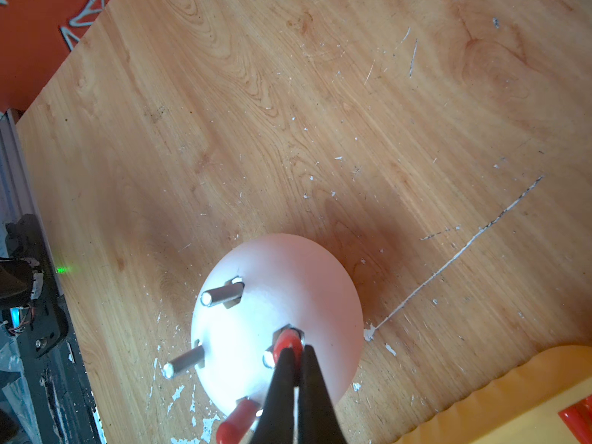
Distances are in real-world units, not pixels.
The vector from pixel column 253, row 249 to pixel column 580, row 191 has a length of twenty-four centimetres.
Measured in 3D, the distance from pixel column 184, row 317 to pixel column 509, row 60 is thirty-nine centimetres.
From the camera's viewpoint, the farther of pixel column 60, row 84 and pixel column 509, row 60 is pixel column 60, row 84.
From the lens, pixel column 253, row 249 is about fifteen centimetres away.
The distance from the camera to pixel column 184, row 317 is twenty-nine centimetres.
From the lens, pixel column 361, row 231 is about twenty-three centimetres away.
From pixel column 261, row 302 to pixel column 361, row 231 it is thirteen centimetres.
